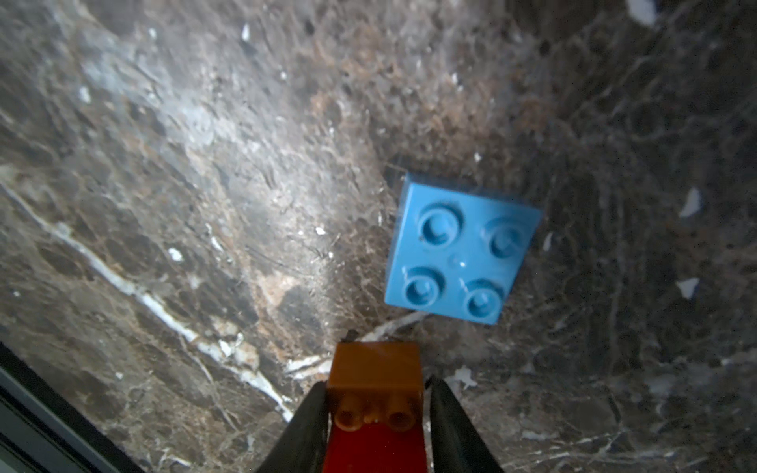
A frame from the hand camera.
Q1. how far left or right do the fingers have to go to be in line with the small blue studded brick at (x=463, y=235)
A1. 2.1 centimeters right

